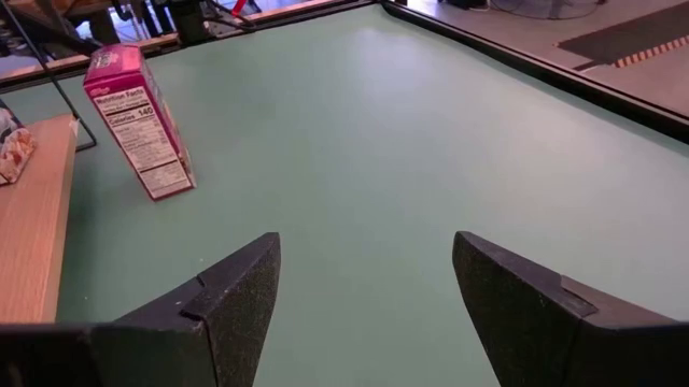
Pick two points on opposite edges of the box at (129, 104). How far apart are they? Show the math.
Real span ≈ 14.1 cm
Endpoints: (101, 48), (173, 193)
Apparent span = √((173 - 101)² + (193 - 48)²) = 162 px
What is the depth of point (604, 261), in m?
0.251
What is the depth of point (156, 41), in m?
0.682
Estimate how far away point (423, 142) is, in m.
0.377
